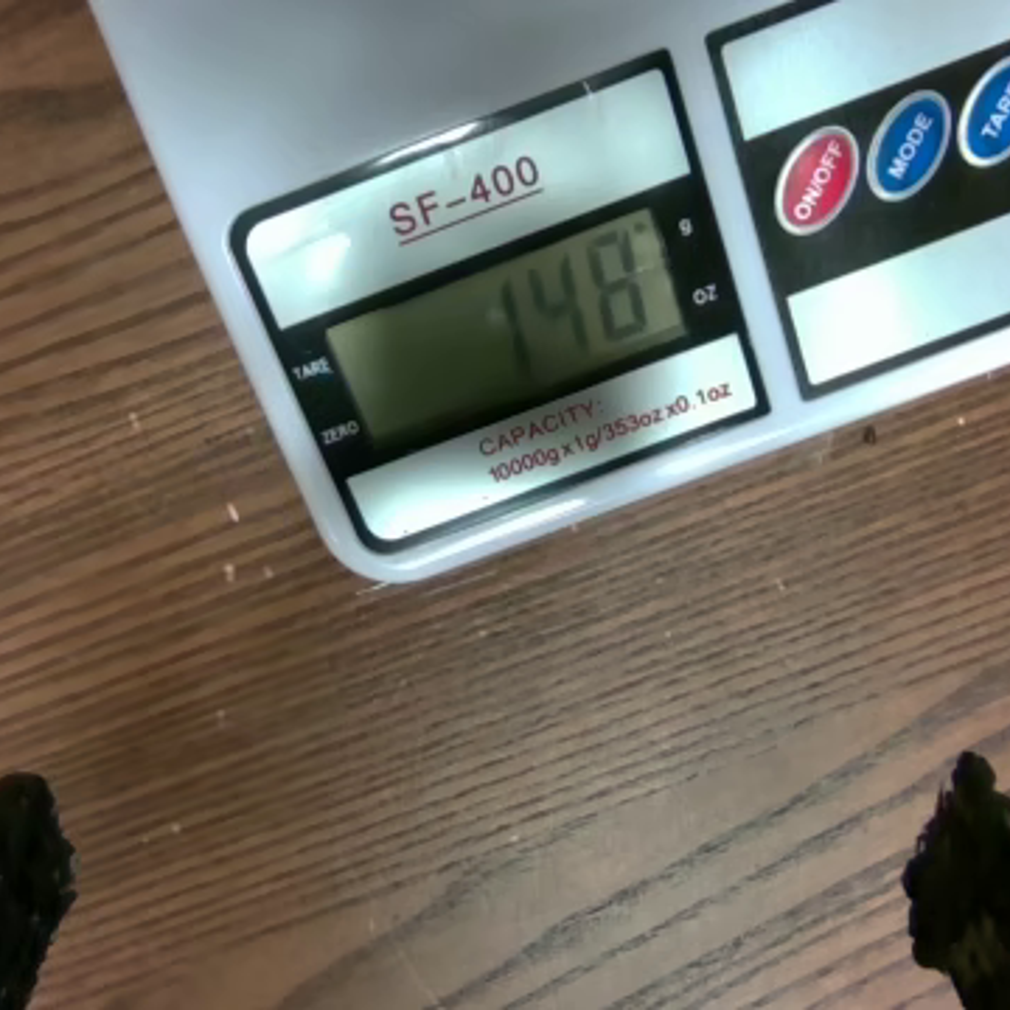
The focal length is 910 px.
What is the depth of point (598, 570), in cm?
16.4
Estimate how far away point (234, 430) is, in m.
0.16
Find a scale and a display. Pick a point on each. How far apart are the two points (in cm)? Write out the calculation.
Scale: pixel (610, 237), depth ≈ 13.5 cm
Display: pixel (481, 349), depth ≈ 13.9 cm
Offset in the image plane ≈ 2.5 cm
Depth offset = 13.9 - 13.5 = 0.4 cm
Straight-line distance = √(offset in the image plane² + depth offset²) = √(2.5² + 0.4²) = 2.5 cm
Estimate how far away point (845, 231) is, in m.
0.14
